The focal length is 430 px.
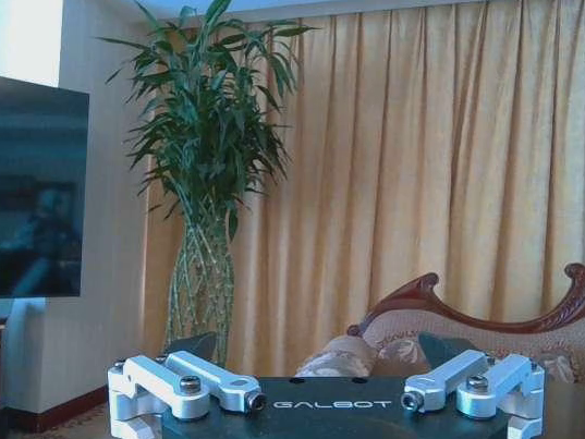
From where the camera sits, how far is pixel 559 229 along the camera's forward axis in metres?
2.155

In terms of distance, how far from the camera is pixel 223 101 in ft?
6.305

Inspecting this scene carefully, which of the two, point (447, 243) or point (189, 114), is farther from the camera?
point (447, 243)

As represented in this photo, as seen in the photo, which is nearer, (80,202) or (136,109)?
(80,202)

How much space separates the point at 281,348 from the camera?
8.199 feet

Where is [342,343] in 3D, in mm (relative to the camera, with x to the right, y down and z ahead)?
(208, 516, 1755)

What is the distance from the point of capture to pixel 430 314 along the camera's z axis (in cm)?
178.6

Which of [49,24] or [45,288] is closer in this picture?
[45,288]

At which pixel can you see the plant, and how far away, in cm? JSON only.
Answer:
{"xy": [208, 193], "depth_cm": 197.1}

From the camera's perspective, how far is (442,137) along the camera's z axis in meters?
2.359

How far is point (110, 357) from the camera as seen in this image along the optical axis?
8.124 ft

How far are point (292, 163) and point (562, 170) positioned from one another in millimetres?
1446

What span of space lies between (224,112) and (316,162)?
2.611 ft

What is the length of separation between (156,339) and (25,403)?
0.792 m

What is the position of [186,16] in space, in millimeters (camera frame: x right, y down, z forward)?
(-422, -810, 1755)

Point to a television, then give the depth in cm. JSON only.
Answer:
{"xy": [13, 181], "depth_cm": 185.6}

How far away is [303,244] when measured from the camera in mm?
2562

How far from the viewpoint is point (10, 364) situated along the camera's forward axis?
209.3cm

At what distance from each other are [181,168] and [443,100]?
146.2 cm
